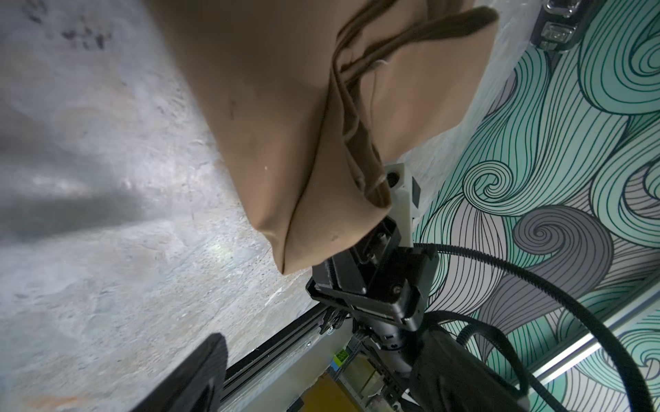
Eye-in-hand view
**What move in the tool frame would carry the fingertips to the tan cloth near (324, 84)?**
0.1 cm to the left; 8.7 cm up; 5.7 cm forward

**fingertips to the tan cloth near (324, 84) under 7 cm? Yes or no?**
no

